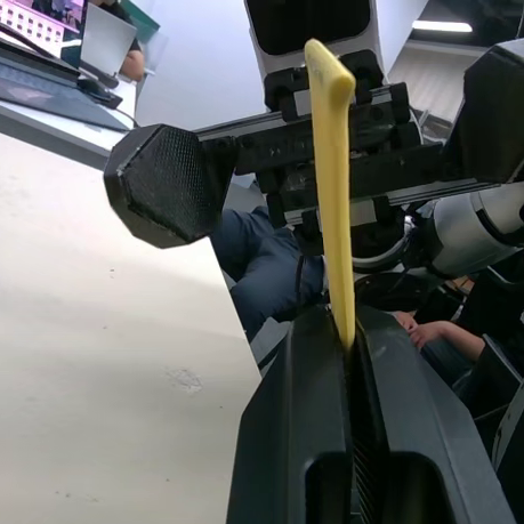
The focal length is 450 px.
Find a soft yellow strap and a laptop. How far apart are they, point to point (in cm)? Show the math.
Soft yellow strap: pixel (331, 80), depth ≈ 6.0 cm
Laptop: pixel (16, 54), depth ≈ 88.4 cm
Offset across the image ≈ 70.3 cm
Depth offset = 88.4 - 6.0 = 82.4 cm
Total distance = √(offset across the image² + depth offset²) = √(70.3² + 82.4²) = 108.3 cm
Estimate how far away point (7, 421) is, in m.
0.229
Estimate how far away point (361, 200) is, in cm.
15.2
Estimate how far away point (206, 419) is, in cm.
30.4
